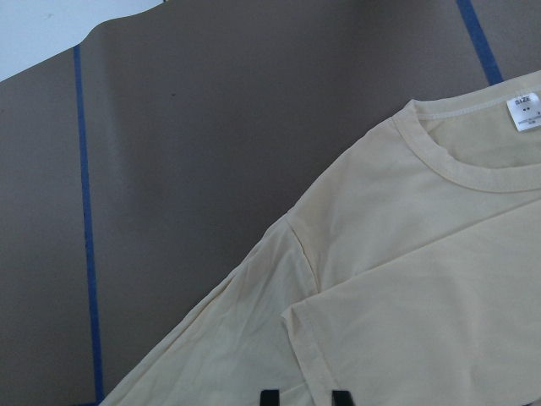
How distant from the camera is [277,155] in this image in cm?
35.1

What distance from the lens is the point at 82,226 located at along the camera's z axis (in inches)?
16.19

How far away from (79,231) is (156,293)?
4.66 inches

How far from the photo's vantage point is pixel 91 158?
426 millimetres

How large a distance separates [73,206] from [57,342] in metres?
0.140

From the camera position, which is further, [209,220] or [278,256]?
[209,220]

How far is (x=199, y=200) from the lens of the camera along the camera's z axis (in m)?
0.369

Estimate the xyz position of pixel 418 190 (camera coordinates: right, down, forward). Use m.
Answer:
(0.113, -0.008, 0.301)

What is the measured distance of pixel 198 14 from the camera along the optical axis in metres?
0.416

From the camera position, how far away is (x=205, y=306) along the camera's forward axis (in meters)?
0.343

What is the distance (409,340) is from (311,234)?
0.348ft

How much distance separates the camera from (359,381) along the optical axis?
11.22 inches

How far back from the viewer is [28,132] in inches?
18.49

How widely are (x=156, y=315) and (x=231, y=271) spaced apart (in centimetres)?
8.4

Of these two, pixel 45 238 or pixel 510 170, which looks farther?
pixel 45 238

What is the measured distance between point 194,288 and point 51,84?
0.320 m

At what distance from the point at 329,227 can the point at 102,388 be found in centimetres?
26.0

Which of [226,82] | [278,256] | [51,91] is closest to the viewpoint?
[278,256]

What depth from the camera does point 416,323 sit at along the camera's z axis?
0.914 ft

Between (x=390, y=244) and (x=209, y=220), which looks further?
(x=209, y=220)

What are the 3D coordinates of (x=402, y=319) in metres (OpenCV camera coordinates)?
(0.095, 0.085, 0.283)

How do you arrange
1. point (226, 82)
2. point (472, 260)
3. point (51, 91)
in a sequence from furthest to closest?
point (51, 91) → point (226, 82) → point (472, 260)

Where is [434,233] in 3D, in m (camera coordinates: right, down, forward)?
(0.122, 0.024, 0.291)
